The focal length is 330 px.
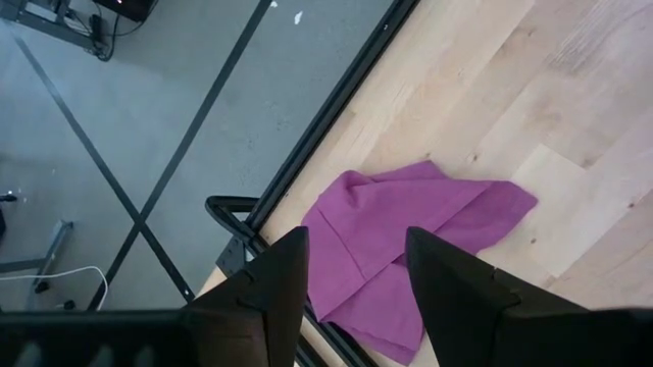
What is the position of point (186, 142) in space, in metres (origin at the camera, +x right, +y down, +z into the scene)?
(-0.783, -0.245, 1.802)

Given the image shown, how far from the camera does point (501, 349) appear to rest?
5.8 centimetres

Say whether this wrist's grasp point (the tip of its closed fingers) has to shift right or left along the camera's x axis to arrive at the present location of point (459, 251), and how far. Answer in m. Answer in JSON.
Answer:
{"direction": "right", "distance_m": 0.024}

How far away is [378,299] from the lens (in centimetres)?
36.2

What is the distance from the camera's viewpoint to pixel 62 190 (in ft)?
7.87

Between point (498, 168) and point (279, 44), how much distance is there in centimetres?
141.6

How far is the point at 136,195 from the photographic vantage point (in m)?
1.98

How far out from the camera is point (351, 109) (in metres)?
0.43

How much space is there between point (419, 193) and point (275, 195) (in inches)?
7.94

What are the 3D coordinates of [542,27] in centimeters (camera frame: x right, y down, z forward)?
(21.9, -16.4, 33.5)

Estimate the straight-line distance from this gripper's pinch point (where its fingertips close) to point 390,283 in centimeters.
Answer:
26.3

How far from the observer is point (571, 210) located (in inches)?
12.47

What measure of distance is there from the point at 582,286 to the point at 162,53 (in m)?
2.23

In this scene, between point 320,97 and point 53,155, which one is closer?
point 320,97

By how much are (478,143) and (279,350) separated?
0.35 m

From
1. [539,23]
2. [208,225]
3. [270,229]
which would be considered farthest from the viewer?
[208,225]

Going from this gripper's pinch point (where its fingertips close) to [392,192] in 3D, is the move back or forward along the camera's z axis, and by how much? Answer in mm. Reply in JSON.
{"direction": "forward", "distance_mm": 254}

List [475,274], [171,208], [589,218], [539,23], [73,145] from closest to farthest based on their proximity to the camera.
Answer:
[475,274]
[589,218]
[539,23]
[171,208]
[73,145]

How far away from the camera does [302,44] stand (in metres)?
1.47

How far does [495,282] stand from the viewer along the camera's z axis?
6.7 centimetres

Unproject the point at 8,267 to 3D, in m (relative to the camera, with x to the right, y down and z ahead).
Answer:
(-2.172, 0.547, 2.218)

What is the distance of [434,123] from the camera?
38.0 centimetres

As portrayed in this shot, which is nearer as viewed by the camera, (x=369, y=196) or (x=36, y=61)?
(x=369, y=196)

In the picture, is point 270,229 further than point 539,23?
Yes

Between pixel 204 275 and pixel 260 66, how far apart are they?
107.9 centimetres

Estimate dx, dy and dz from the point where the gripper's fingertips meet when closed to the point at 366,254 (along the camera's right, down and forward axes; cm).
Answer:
(3.2, 5.7, 26.2)

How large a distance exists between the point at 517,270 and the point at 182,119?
6.103 feet
